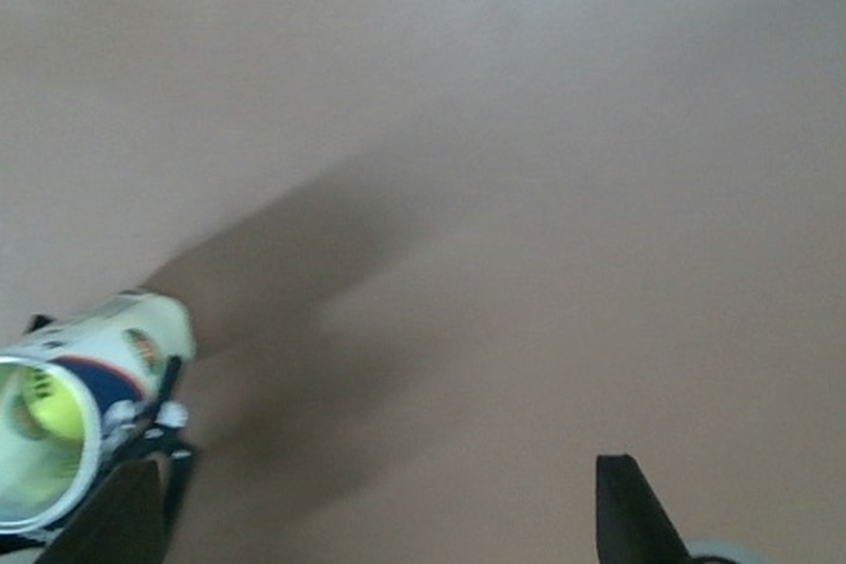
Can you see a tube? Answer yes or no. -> Yes.
